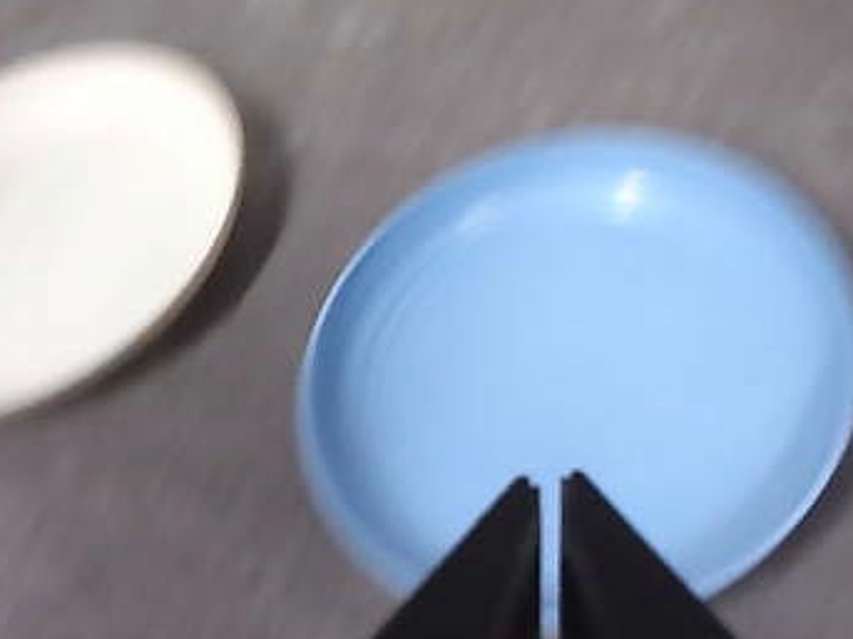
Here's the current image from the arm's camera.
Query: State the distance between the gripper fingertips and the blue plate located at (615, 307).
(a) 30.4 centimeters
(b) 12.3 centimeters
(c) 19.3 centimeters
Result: (a) 30.4 centimeters
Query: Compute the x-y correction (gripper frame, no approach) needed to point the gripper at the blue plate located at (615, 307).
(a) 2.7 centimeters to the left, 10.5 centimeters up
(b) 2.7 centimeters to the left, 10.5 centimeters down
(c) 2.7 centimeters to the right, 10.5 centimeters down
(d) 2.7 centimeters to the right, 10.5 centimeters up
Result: (c) 2.7 centimeters to the right, 10.5 centimeters down
